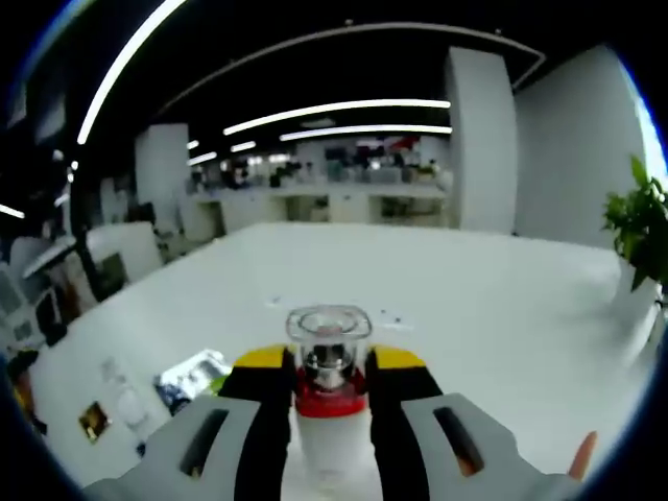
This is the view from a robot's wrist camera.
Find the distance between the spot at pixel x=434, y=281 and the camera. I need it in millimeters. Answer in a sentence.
Measured from the camera, the spot at pixel x=434, y=281 is 440 millimeters away.
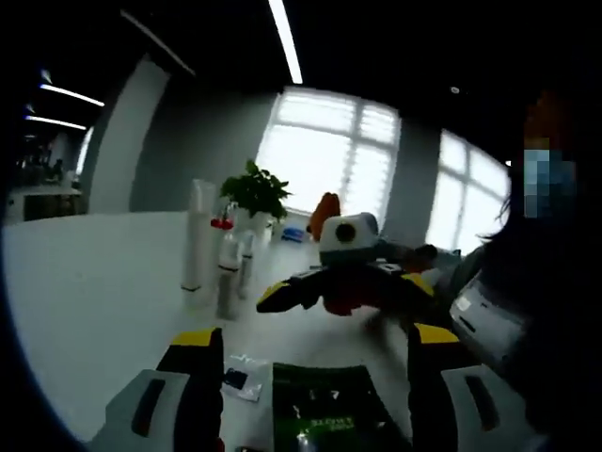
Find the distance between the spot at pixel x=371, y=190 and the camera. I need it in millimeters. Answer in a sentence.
Measured from the camera, the spot at pixel x=371, y=190 is 2375 millimeters away.
